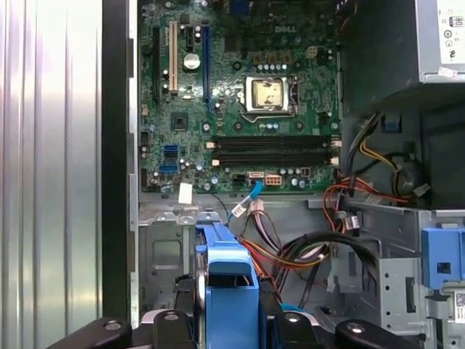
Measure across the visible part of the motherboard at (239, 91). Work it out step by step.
Actual size ≈ 23.5 cm
Edges: (239, 3), (239, 191)
Size in pixels = 191 − 3 = 188 px
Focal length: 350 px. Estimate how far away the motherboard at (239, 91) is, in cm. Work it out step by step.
Distance from the camera = focal length × actual size / size in pixels = 350 × 23.5 / 188 = 43.8 cm
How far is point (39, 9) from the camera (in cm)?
45.5
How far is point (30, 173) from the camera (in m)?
0.444
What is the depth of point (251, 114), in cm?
43.1
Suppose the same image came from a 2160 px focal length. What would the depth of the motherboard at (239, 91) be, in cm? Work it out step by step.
Distance from the camera = focal length × actual size / size in pixels = 2160 × 23.5 / 188 = 270.0 cm
